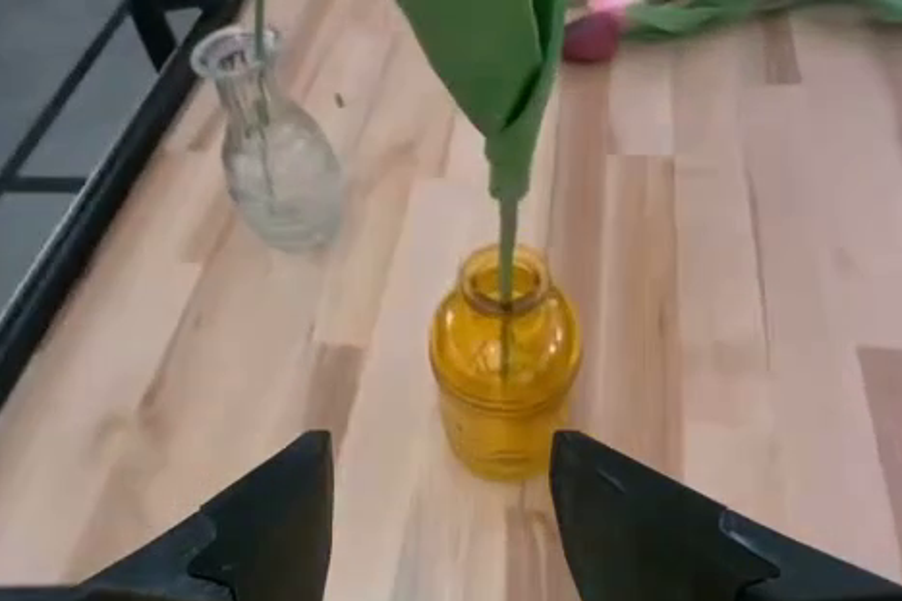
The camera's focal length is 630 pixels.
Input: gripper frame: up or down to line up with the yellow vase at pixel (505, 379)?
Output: down
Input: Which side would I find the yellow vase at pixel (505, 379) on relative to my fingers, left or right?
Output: right
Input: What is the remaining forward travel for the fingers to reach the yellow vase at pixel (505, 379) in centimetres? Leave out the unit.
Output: 13.3
